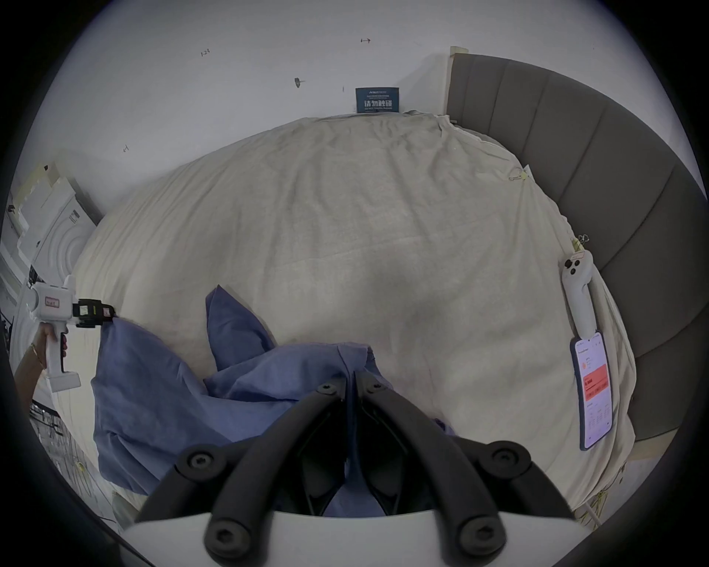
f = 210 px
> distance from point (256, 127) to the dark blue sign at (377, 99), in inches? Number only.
20.2
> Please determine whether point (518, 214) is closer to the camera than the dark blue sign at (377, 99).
yes
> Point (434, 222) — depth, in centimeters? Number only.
27.9
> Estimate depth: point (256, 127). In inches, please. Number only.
26.2
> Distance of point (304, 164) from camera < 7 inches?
no
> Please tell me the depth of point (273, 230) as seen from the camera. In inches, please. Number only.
11.8
